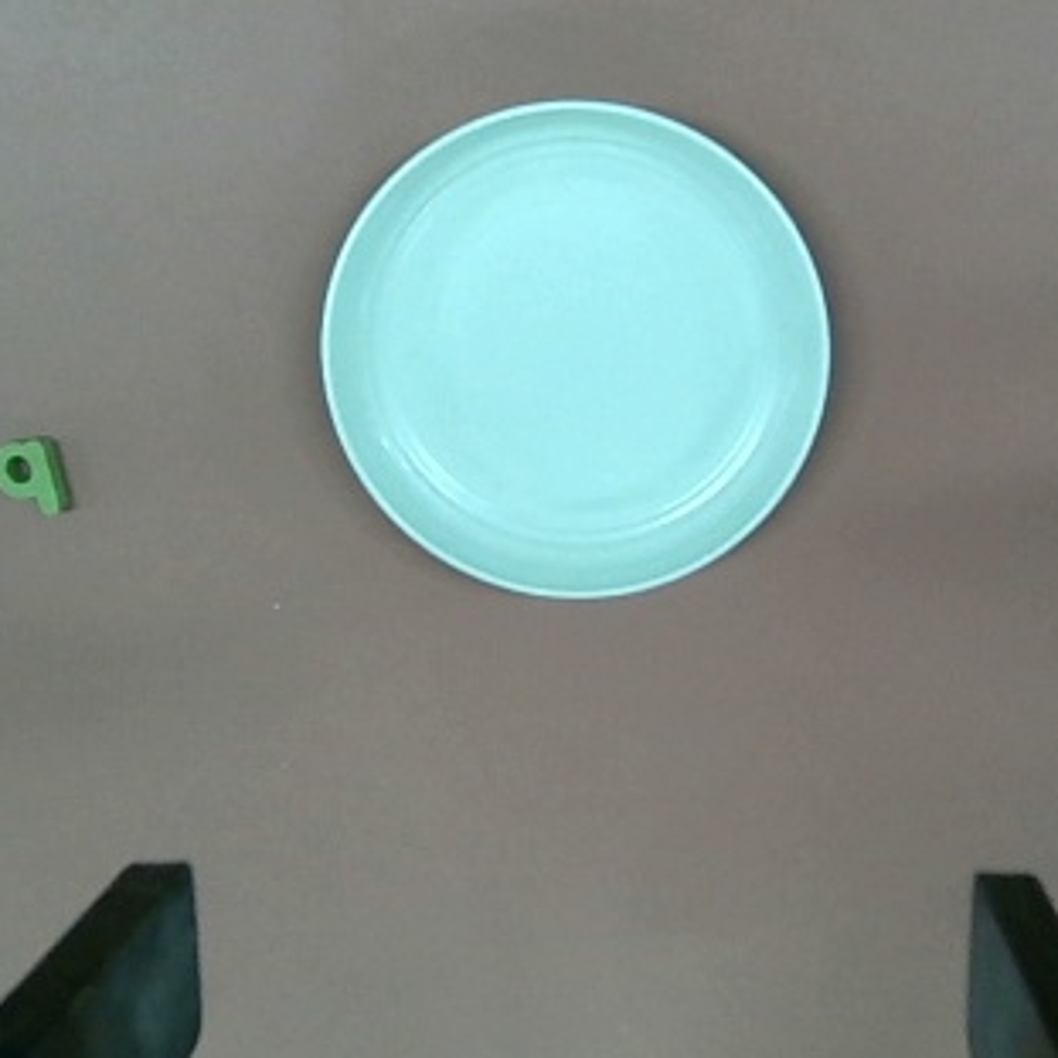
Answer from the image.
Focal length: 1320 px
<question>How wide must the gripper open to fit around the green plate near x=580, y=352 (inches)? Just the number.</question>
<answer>7.9</answer>
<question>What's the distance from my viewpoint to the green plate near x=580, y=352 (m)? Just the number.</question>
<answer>0.536</answer>
